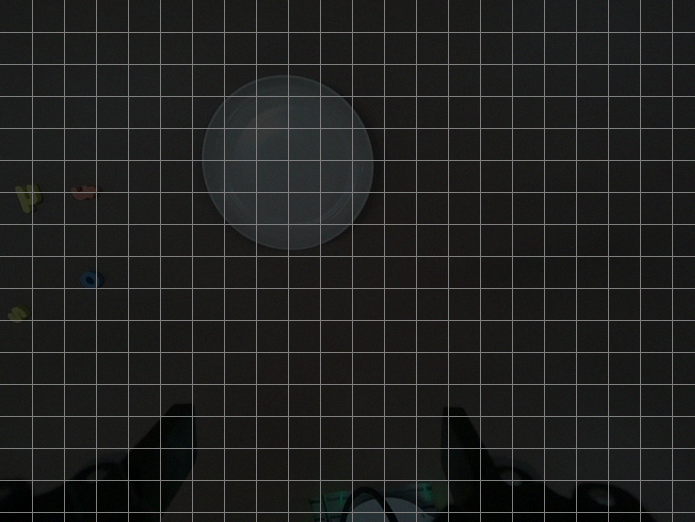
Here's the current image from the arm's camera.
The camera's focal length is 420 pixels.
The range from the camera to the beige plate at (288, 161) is 50.2 cm.
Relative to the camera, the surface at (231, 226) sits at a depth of 51.2 cm.
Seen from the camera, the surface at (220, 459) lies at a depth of 64.9 cm.
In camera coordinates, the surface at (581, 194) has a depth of 51.4 cm.
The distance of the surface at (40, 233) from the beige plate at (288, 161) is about 34.1 cm.
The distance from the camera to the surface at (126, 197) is 52.4 cm.
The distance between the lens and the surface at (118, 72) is 47.9 cm.
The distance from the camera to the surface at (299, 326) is 57.5 cm.
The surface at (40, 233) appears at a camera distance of 54.0 cm.
